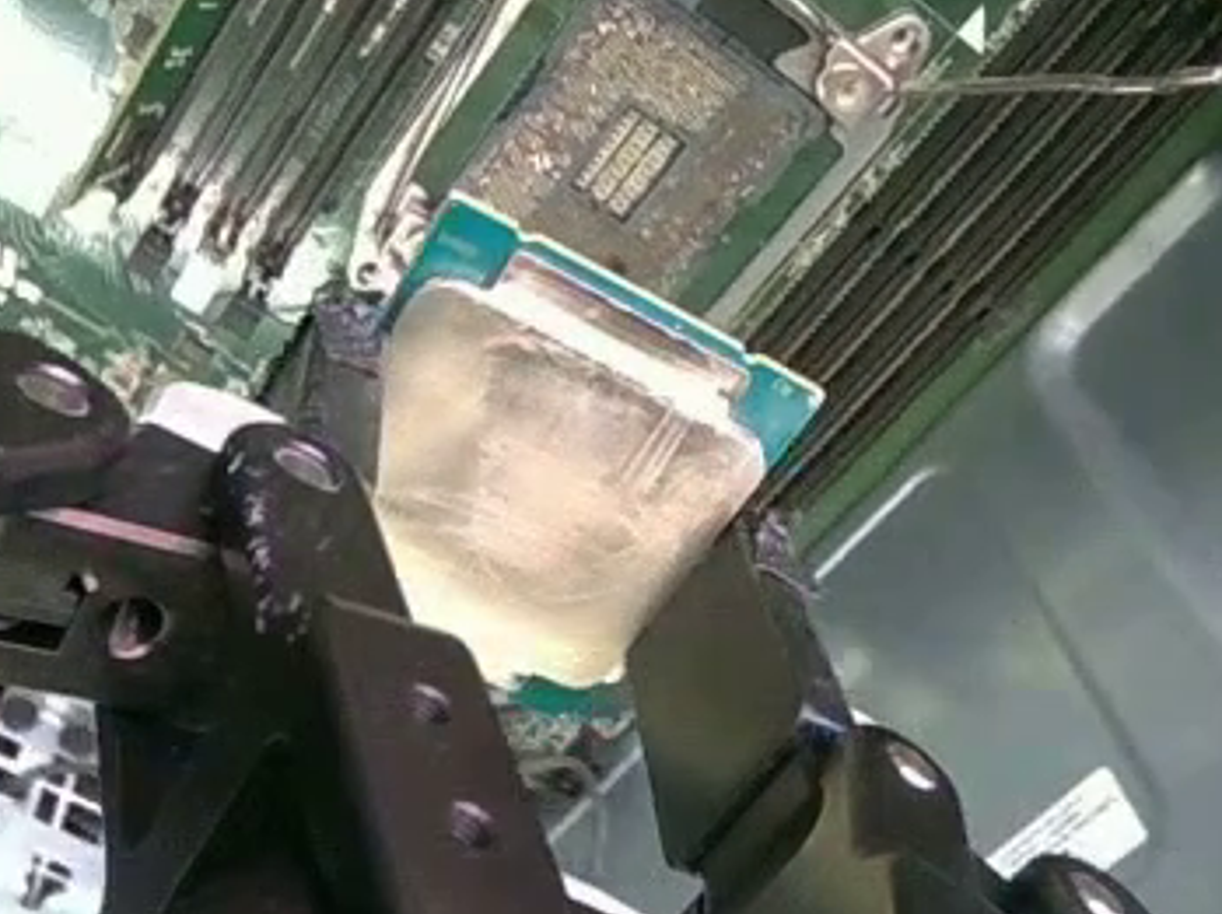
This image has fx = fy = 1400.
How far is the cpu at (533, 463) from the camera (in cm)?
15.4
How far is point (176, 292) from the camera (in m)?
0.26
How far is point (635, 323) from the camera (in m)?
0.14
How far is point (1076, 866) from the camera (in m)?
0.12
